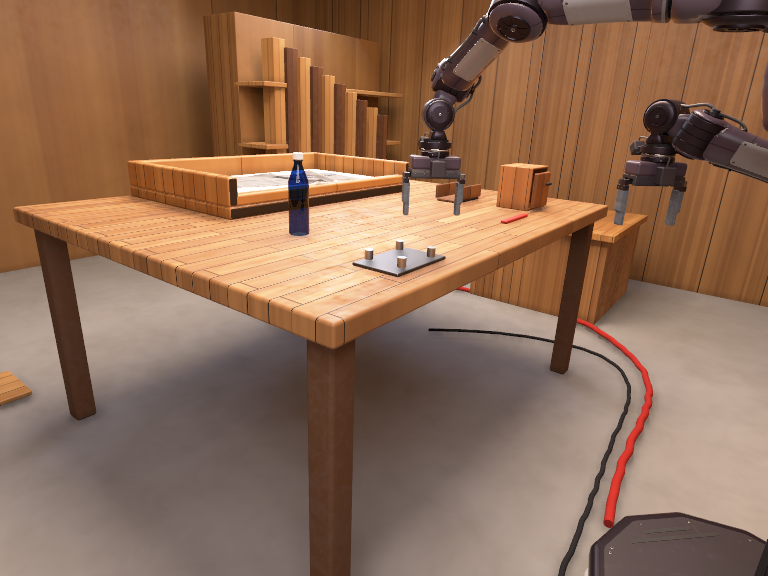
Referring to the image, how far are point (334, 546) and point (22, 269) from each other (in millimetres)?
3456

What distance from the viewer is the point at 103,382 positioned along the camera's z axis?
2.091 meters

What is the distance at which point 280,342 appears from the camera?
251.4 centimetres

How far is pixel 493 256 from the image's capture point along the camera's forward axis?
1.265 m

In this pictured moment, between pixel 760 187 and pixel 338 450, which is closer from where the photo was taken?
pixel 338 450

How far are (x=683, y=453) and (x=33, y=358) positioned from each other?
271.8 centimetres

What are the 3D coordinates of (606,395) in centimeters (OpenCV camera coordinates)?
(95.7, 46.3, 214.6)

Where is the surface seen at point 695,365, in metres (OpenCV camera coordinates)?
(1.529, 0.380, 2.447)

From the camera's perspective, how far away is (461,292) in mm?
3337

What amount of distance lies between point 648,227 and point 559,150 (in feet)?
2.865

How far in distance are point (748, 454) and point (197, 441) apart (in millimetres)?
1966

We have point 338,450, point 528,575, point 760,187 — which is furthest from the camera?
point 760,187

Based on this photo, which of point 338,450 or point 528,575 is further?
point 528,575

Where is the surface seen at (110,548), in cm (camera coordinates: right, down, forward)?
(-72.0, 68.6, 131.2)

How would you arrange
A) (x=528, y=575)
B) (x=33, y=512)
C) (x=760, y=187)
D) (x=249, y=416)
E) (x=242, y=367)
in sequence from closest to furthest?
(x=528, y=575) < (x=33, y=512) < (x=249, y=416) < (x=242, y=367) < (x=760, y=187)

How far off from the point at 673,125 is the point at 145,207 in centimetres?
153.6

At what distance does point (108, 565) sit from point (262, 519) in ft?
1.274

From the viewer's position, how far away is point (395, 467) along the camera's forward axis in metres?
1.656

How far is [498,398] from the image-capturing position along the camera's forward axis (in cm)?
208.9

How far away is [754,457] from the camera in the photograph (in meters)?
1.779

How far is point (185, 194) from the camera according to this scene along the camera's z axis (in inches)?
64.55

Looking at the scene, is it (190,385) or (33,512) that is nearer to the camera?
(33,512)

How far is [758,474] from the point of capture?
1.692 meters
